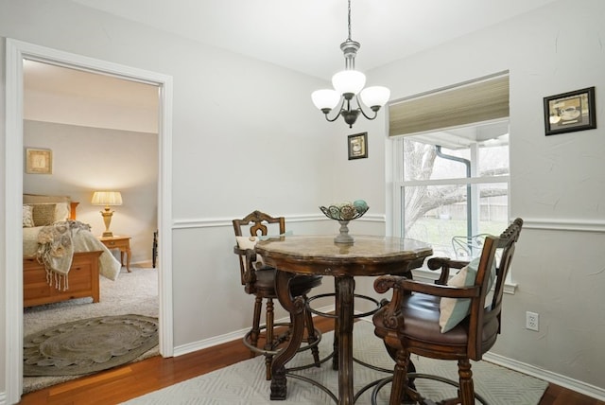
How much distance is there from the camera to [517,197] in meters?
2.36

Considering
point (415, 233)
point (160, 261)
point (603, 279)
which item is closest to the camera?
point (603, 279)

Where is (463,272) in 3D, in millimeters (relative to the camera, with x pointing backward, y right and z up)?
(-1426, 666, -287)

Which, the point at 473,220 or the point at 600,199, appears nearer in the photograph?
the point at 600,199

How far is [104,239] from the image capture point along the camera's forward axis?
5.33 metres

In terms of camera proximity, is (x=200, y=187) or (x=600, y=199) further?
(x=200, y=187)

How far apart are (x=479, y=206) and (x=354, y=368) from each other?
60.9 inches

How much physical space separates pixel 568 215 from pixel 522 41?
46.9 inches

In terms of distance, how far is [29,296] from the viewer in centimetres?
349

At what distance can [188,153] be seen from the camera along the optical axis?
2672 mm

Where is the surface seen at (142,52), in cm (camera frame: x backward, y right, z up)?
(-246, -114, 107)

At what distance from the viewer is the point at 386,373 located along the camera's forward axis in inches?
88.0

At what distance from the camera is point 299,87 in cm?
339

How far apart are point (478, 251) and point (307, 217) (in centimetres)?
155

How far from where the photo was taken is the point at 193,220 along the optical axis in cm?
269

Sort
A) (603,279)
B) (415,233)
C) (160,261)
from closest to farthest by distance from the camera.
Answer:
(603,279)
(160,261)
(415,233)

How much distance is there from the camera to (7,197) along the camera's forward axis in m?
1.96

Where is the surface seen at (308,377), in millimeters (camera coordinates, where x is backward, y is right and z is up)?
(-2250, 40, -1138)

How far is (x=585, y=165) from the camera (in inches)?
81.0

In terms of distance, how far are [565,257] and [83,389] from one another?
3082mm

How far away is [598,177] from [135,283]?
16.8 ft

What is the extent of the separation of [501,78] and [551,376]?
2013 mm
